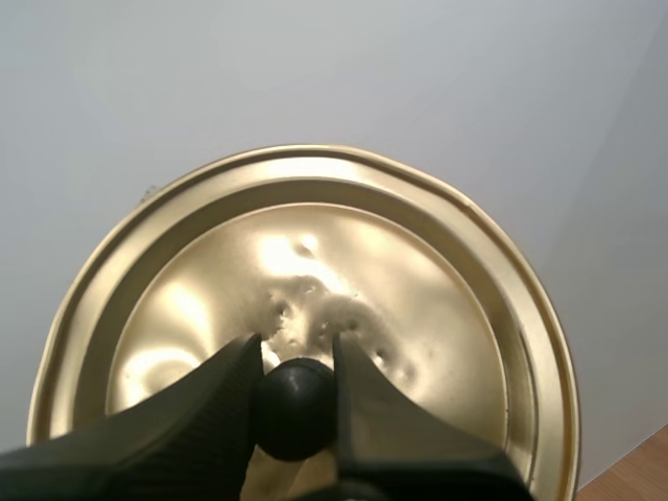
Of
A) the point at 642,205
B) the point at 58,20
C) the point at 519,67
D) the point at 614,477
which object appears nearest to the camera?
the point at 58,20

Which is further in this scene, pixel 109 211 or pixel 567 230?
pixel 567 230

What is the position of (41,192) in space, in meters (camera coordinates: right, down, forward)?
(-0.274, -0.052, 0.366)

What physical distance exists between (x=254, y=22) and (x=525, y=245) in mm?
360

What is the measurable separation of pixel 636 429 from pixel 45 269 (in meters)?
0.755

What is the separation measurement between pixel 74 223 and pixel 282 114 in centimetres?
22.0

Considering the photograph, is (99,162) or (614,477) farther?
(614,477)

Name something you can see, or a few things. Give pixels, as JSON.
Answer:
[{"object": "gold lid", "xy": [418, 272]}]

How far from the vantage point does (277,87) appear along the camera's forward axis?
0.386m

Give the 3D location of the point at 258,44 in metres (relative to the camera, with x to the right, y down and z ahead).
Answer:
(-0.078, -0.193, 0.379)

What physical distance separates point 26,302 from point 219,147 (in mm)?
232

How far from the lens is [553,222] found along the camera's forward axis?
453mm

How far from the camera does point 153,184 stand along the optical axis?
1.265 ft

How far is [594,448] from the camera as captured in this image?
54.9 centimetres

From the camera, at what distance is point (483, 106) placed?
412 mm

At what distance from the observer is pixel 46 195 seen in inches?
14.43

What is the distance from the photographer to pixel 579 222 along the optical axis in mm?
463

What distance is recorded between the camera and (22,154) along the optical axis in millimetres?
359
